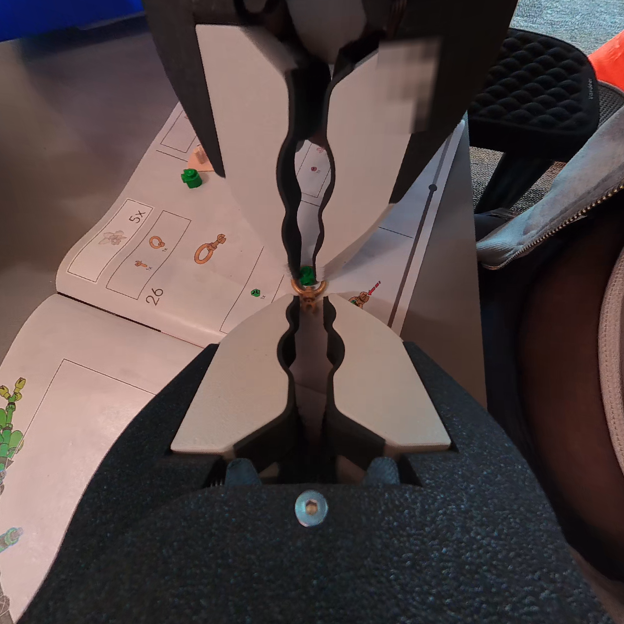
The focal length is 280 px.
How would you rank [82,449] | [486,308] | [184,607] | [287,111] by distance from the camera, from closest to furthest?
[184,607], [287,111], [82,449], [486,308]

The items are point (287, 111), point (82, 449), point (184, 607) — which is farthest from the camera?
point (82, 449)

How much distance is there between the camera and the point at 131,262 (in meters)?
0.150

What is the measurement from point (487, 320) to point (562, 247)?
68 millimetres

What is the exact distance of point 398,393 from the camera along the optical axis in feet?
0.249

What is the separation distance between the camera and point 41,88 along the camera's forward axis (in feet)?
0.590

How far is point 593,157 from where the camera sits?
15.9 cm

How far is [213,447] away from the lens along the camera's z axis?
0.063 meters

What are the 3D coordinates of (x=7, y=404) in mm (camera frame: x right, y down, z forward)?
(-143, 44, 130)

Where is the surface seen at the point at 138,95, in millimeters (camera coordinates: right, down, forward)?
(-112, -140, 181)

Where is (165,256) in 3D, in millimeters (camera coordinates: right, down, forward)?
(-80, -30, 152)

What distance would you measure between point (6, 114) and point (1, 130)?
1.3cm

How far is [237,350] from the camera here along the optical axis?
0.092 metres

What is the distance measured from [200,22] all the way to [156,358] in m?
0.128

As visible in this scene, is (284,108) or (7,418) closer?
(284,108)

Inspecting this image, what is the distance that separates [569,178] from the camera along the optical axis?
0.173 metres

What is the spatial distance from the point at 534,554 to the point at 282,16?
0.143 meters

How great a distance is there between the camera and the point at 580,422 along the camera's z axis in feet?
0.494

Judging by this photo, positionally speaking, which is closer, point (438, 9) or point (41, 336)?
point (438, 9)

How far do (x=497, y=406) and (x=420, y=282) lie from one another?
0.386ft

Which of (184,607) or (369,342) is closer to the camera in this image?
(184,607)

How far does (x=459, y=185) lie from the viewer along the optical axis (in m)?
0.169

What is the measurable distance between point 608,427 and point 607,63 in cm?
131.7
